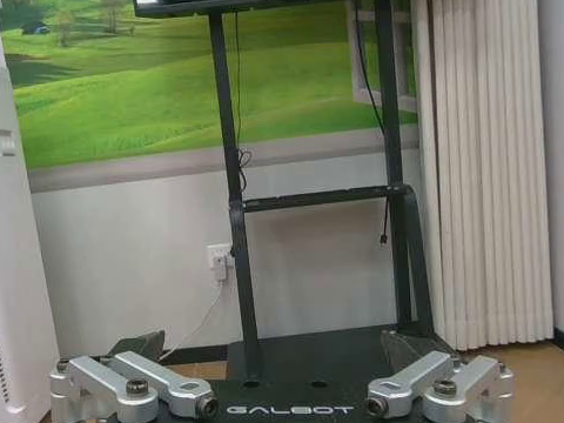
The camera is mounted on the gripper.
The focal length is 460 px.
- In this picture, how far from the camera is the surface at (357, 102)? Tell me briefly.
- Looks like 1.59 m.
- please estimate depth for the surface at (122, 207)
Tell me briefly.
- 1.59 m or so.
- From the camera, how far is the surface at (341, 272)? Tell me briefly.
- Estimated at 1.65 m.
- What depth would a depth sensor at the camera report for the surface at (335, 114)? Tell me briefly.
- About 1.59 m.
- The surface at (361, 146) to the surface at (234, 283), how far? Tell me briefly.
- Roughly 0.65 m in a straight line.
